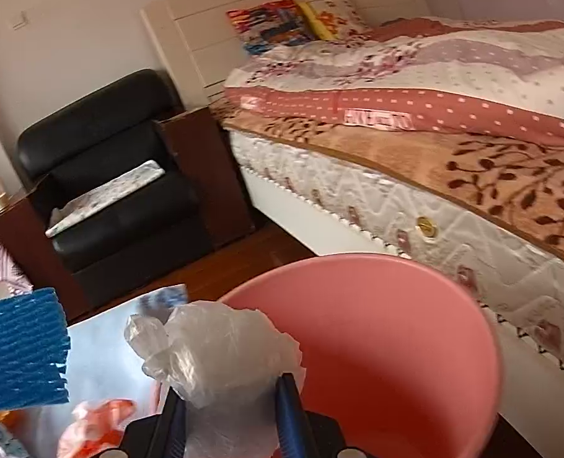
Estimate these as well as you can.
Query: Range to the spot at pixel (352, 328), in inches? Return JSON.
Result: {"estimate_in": 13.2}
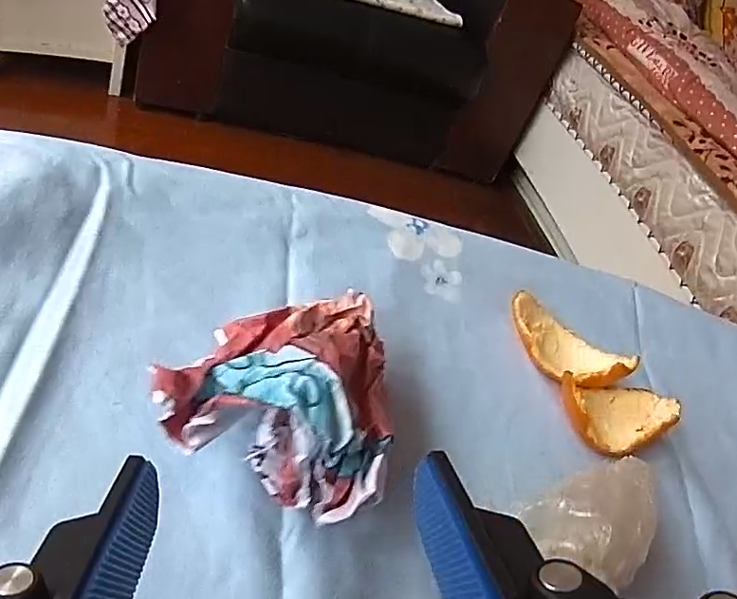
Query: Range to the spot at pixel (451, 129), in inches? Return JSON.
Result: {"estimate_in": 53.4}
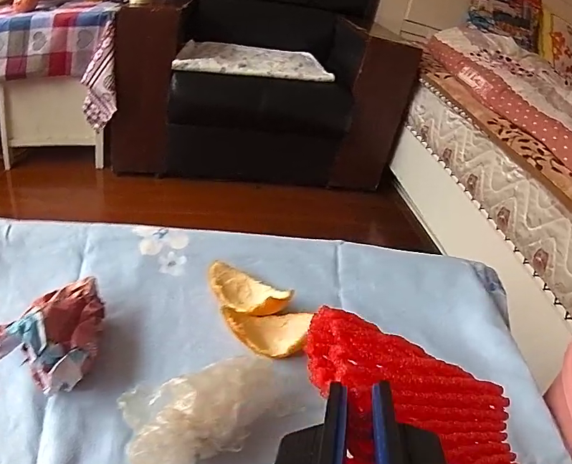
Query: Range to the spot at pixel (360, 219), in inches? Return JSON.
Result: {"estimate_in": 55.9}
